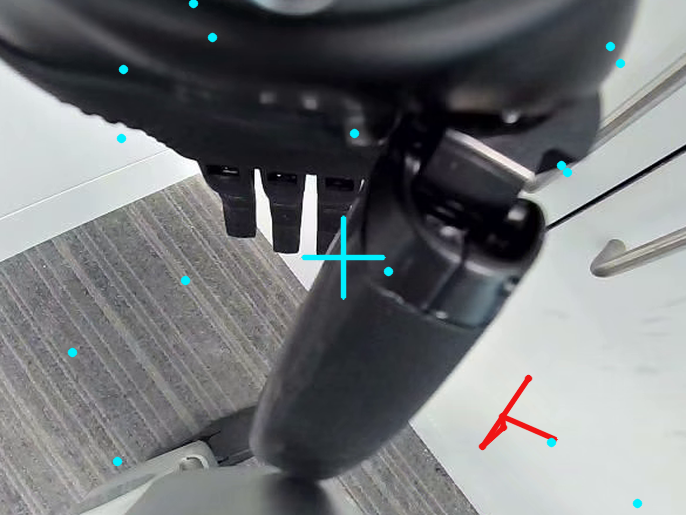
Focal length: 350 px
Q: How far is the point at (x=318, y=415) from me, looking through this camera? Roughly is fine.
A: ~7 cm.
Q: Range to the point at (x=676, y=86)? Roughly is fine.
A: ~13 cm.
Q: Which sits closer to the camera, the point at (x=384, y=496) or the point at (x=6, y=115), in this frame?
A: The point at (x=6, y=115).
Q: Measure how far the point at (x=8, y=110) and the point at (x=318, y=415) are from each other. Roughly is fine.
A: ~51 cm.
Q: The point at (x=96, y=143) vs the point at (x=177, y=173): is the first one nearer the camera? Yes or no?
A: Yes.
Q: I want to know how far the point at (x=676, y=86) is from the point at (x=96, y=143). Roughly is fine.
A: ~59 cm.
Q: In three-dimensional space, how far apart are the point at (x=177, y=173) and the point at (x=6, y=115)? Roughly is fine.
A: ~28 cm.
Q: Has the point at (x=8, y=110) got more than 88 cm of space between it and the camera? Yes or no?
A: No.
